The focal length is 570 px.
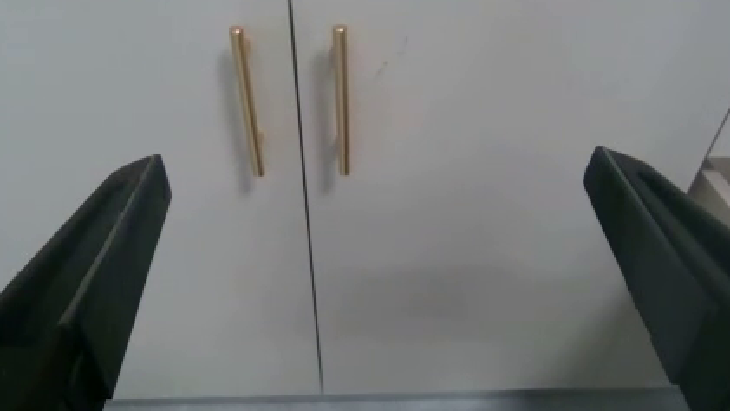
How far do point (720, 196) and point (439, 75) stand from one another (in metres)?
0.324

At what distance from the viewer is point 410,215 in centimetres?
56.7

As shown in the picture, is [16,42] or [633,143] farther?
[633,143]

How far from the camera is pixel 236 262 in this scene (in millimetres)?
593

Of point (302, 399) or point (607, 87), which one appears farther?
point (302, 399)

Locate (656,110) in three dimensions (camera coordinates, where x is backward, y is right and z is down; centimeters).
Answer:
(-50.3, 25.4, -8.4)

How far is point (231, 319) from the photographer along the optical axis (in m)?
0.657

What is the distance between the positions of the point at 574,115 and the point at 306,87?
0.235m

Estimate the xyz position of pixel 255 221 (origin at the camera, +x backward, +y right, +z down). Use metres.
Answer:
(-0.555, -0.109, 0.015)

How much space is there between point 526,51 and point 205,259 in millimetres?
370

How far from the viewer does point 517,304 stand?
677mm

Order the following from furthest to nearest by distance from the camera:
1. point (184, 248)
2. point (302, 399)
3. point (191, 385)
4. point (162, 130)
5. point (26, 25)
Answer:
point (302, 399), point (191, 385), point (184, 248), point (162, 130), point (26, 25)

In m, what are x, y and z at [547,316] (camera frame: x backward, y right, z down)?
(-0.698, 0.220, 0.135)

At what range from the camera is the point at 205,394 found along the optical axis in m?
0.769

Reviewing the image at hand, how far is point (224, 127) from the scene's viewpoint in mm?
480

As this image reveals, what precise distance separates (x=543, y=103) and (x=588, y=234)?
0.610ft

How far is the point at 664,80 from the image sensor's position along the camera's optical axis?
48.3 centimetres

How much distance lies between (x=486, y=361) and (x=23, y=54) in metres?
0.630

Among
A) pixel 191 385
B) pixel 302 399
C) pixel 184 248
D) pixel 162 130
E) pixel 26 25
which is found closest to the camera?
pixel 26 25

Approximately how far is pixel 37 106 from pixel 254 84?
18.3 centimetres

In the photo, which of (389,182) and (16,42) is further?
(389,182)

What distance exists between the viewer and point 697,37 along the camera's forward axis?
1.502ft

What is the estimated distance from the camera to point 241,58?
0.430 meters
